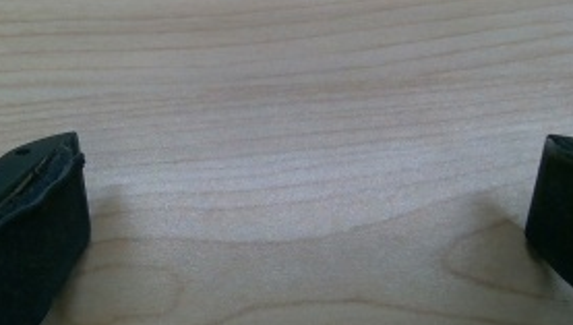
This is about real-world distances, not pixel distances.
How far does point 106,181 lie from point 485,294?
0.344ft

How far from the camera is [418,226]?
123mm

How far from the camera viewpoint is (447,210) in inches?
4.92

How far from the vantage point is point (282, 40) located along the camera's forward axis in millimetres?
145

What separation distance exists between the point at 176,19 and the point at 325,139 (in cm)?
6.5

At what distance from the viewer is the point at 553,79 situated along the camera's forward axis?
14.2 cm

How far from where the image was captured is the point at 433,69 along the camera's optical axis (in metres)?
0.142

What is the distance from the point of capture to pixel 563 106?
0.139 m

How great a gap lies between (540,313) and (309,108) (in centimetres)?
8.0

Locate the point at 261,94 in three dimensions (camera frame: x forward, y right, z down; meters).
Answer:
(0.137, -0.008, -0.021)

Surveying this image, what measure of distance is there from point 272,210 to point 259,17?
6.6 centimetres

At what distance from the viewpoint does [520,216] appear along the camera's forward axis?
0.125m

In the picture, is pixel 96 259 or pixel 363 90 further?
pixel 363 90

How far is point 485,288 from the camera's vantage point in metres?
0.118

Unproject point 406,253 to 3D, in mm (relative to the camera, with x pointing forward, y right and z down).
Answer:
(120, 31, 24)

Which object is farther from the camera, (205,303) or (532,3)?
(532,3)

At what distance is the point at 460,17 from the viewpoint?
15.1cm

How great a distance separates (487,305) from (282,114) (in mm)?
74

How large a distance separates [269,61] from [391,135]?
1.74 inches

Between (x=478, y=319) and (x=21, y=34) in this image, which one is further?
(x=21, y=34)

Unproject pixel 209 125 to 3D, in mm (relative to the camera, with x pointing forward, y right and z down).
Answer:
(132, -23, -11)
